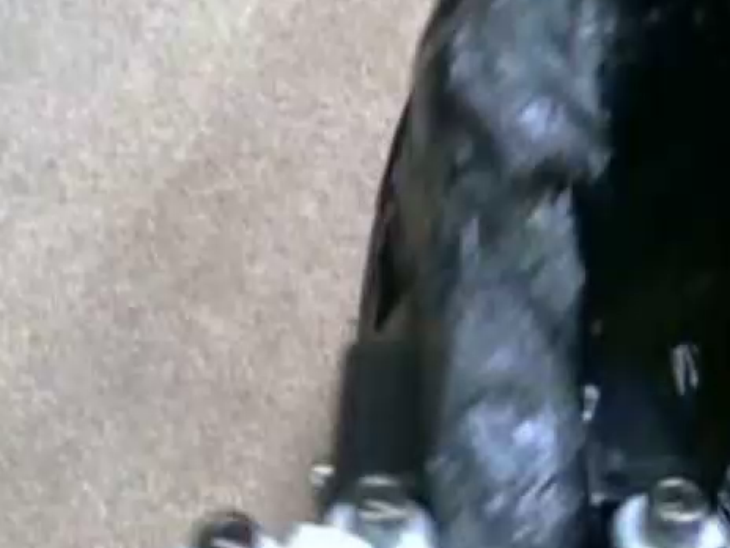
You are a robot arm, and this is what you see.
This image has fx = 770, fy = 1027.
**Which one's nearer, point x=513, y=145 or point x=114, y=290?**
Point x=513, y=145 is closer to the camera.

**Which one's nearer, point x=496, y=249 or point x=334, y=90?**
Point x=496, y=249 is closer to the camera.

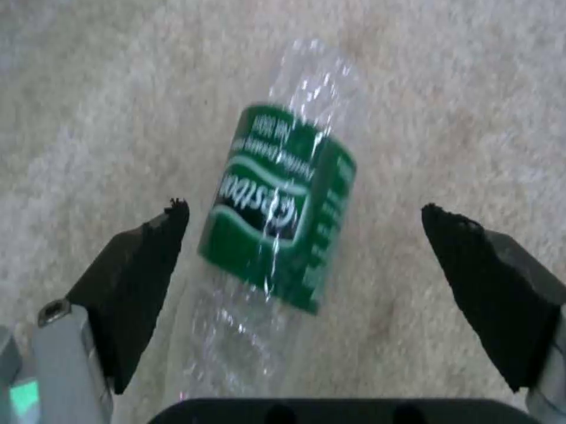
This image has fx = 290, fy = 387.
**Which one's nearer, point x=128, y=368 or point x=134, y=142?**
Point x=128, y=368 is closer to the camera.

